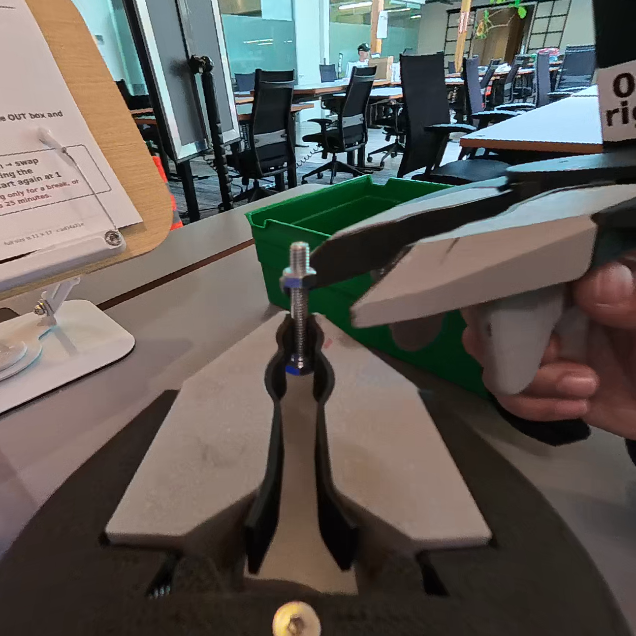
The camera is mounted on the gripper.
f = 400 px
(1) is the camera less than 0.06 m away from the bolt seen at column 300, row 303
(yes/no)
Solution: No
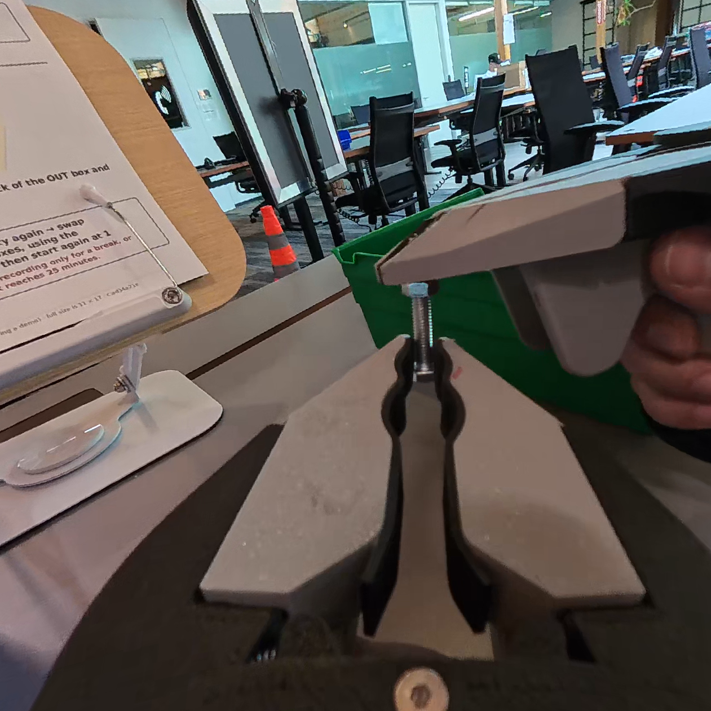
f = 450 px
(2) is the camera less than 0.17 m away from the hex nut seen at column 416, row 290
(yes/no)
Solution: Yes
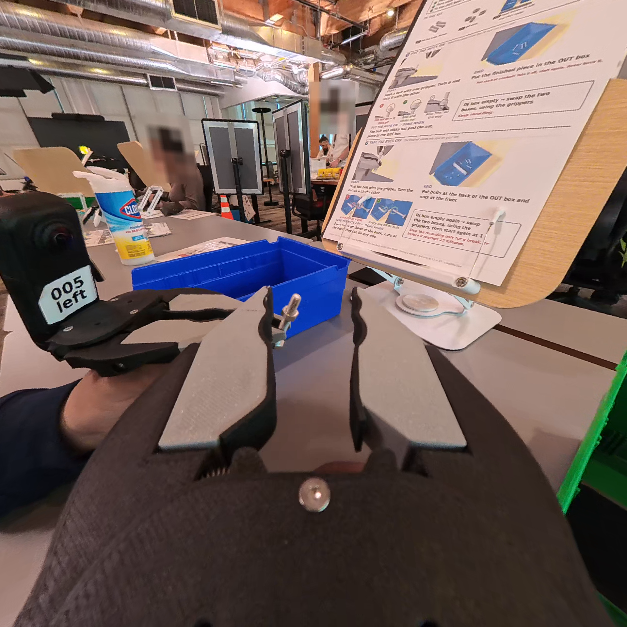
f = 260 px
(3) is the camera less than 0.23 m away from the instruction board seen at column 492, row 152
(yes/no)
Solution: No
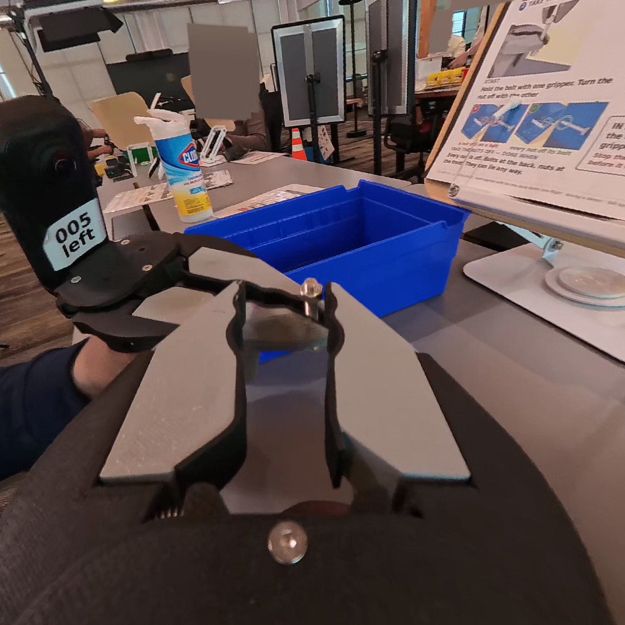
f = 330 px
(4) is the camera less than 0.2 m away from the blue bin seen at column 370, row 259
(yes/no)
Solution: No
